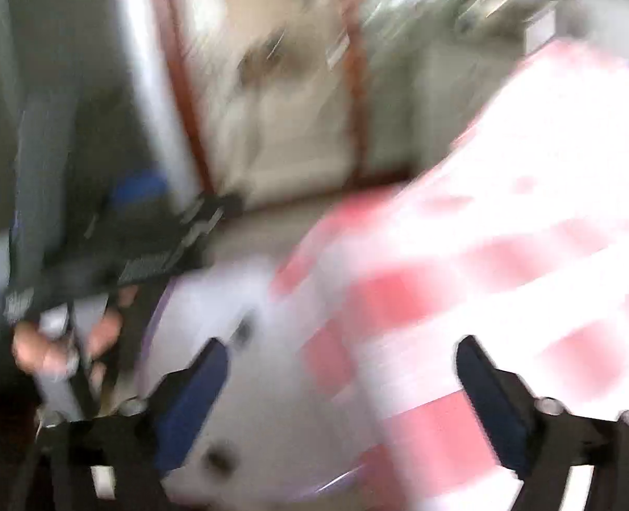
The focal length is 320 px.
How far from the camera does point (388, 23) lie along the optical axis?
1152 mm

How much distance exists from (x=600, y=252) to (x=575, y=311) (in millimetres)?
109

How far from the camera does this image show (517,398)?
0.222ft

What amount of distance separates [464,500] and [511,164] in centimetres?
33.5

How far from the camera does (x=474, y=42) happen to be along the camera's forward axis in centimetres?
102.9

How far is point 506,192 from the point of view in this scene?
31.2 centimetres

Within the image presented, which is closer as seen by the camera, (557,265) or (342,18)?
(557,265)

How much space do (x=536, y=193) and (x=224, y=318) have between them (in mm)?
496

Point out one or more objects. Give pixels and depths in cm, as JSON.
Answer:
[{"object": "dark fruit", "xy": [218, 458], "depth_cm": 36.1}, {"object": "plaid cloth", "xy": [454, 449], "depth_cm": 15.1}, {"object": "box", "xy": [248, 328], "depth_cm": 52.8}]

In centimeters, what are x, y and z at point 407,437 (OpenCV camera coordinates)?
(5.3, 10.9, 16.3)

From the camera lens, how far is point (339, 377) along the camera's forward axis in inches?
10.31

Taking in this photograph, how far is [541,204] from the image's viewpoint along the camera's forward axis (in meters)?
0.311

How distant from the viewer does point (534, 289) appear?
0.225m

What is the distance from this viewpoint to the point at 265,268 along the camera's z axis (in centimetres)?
47.3

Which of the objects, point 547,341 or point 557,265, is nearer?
point 547,341

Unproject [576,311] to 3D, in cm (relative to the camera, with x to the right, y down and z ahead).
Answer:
(21.7, 4.8, 19.9)

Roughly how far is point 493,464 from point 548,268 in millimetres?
189

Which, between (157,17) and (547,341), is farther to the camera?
(157,17)
